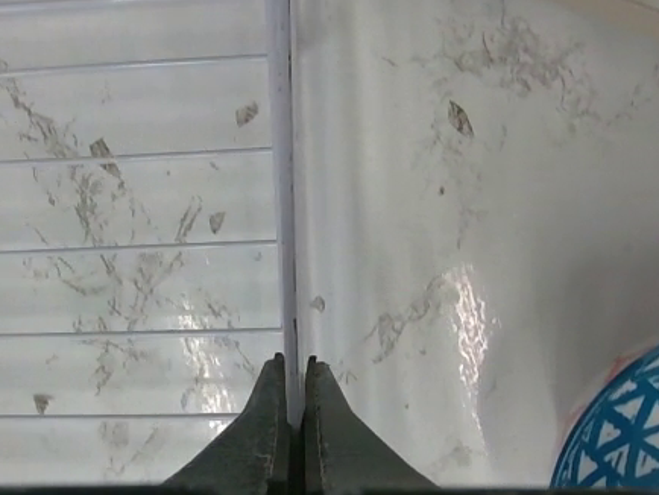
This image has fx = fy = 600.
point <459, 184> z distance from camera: 21.0 centimeters
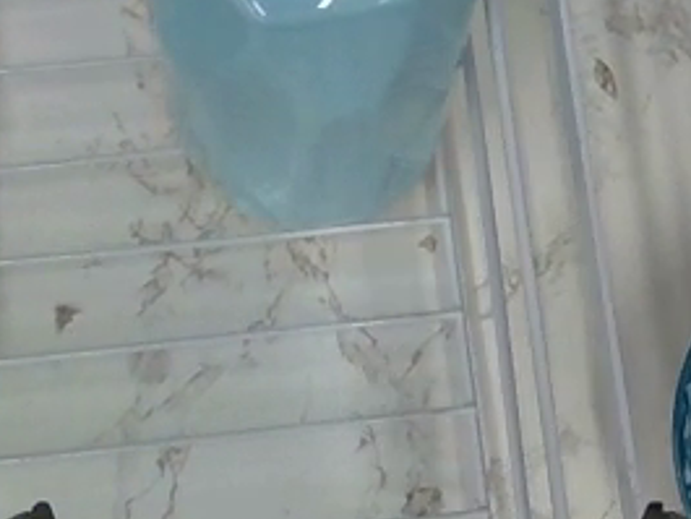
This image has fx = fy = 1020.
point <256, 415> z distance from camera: 31.9 centimeters
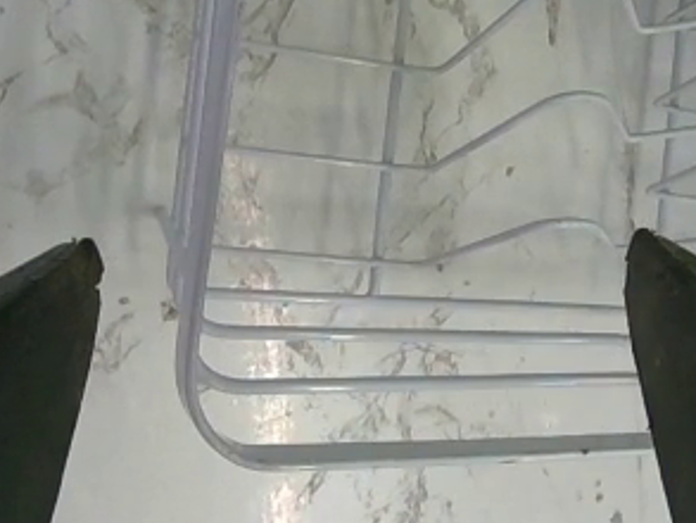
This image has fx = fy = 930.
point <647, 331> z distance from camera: 13.9 centimeters
